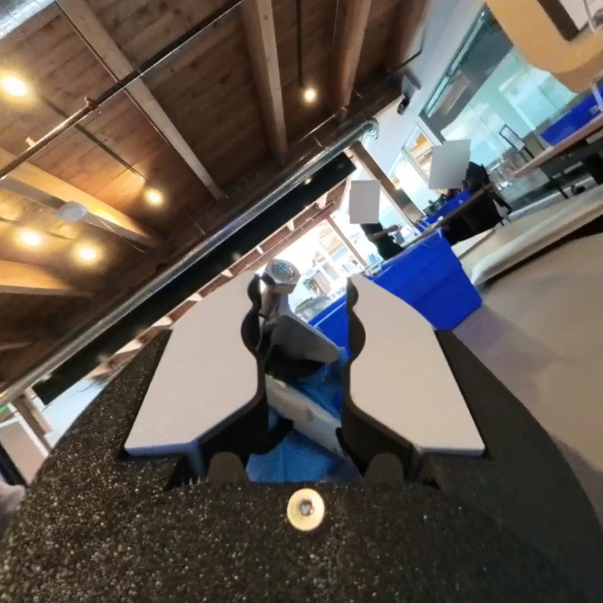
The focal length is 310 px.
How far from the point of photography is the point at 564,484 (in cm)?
5.5

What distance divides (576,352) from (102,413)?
24.6cm

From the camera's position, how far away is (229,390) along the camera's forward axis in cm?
7.3

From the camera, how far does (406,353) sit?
0.083m

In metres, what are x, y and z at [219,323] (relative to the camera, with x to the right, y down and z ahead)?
(-0.025, 0.007, 0.095)

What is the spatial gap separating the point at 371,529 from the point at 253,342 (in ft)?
0.222

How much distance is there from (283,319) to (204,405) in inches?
4.69

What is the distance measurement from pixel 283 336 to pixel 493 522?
159 millimetres

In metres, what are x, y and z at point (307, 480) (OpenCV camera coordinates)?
(0.004, 0.128, 0.220)

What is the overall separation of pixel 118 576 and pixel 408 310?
90mm

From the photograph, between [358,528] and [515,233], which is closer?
[358,528]

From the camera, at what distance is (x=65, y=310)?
16.018 ft

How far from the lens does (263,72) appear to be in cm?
324.0

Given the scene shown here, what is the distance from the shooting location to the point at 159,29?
2486mm

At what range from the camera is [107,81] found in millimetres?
2592

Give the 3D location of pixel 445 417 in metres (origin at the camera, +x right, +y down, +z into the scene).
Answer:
(0.031, 0.025, 0.067)

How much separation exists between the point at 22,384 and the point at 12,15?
16.430 ft

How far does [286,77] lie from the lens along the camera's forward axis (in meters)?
3.893

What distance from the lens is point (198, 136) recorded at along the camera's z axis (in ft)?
12.408

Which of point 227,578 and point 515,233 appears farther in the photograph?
point 515,233
